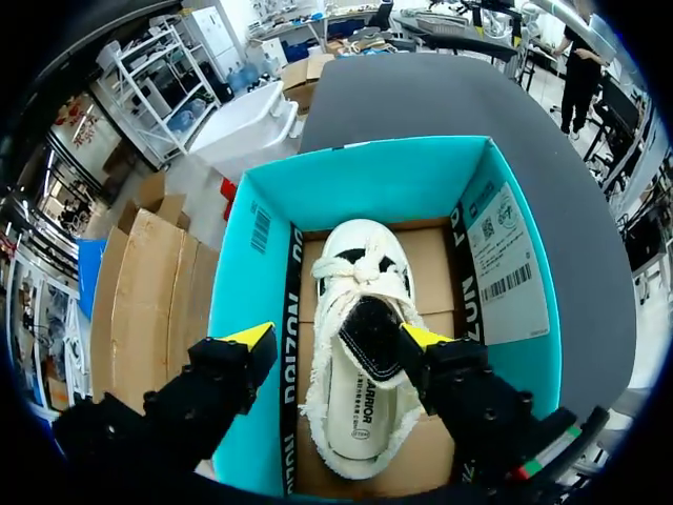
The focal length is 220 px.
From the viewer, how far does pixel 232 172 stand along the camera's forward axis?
33.57 inches

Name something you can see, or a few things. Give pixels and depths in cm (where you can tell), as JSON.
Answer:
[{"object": "insole", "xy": [358, 411]}, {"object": "knotted laces", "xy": [358, 271]}, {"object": "dark tongue", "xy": [368, 331]}, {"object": "shoebox", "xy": [358, 184], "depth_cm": 19.8}]

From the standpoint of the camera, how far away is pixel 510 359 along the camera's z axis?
0.120 meters

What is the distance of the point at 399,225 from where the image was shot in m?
0.267

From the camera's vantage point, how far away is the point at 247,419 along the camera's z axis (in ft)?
0.403

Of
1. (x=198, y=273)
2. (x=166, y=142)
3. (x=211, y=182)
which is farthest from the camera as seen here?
(x=166, y=142)

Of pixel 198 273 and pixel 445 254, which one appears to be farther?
pixel 198 273

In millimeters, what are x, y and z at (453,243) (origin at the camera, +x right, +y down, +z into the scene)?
(143, -5, 251)

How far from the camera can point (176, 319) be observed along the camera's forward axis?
1.186ft

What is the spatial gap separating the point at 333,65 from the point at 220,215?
51.14 inches

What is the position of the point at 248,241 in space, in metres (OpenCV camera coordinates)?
(-0.074, -0.005, 0.174)

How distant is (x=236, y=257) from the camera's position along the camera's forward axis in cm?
15.7

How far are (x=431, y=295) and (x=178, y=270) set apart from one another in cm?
48.8

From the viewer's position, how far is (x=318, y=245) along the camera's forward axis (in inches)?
11.43

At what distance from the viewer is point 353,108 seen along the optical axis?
43.1cm

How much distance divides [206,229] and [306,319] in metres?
1.558

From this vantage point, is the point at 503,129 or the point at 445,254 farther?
the point at 503,129

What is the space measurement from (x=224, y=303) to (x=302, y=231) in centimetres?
15.1
